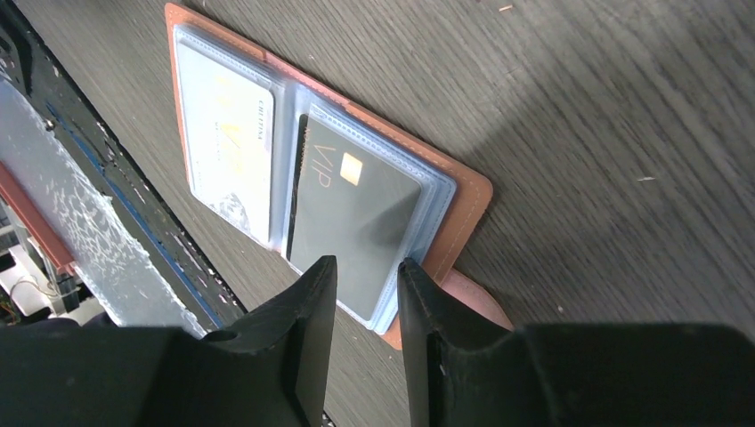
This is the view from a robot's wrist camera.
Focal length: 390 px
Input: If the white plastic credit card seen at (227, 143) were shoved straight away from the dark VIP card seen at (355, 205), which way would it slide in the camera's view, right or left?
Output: Left.
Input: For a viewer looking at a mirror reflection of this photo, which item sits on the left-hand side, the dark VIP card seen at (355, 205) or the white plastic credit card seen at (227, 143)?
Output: The dark VIP card.
